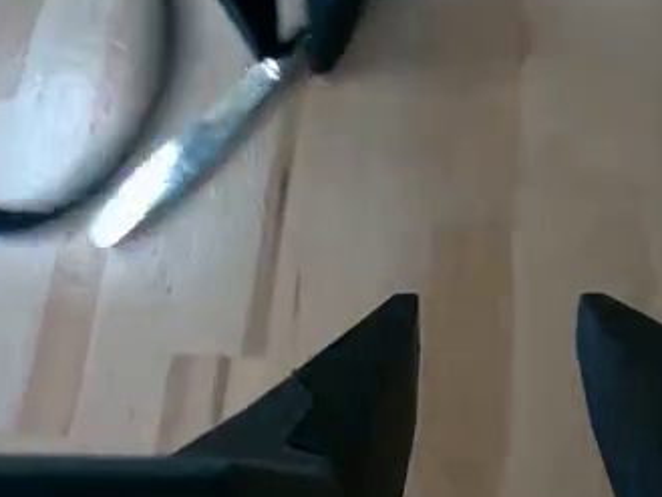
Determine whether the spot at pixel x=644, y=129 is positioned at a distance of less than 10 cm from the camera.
No.

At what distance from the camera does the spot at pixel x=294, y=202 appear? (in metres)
Approx. 0.26 m.

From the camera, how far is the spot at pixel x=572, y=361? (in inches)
Approx. 7 in.

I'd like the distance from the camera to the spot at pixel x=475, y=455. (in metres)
Approx. 0.20 m.

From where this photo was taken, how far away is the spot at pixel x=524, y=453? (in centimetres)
Approx. 19 cm.

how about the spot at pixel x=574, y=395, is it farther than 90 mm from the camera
Yes.

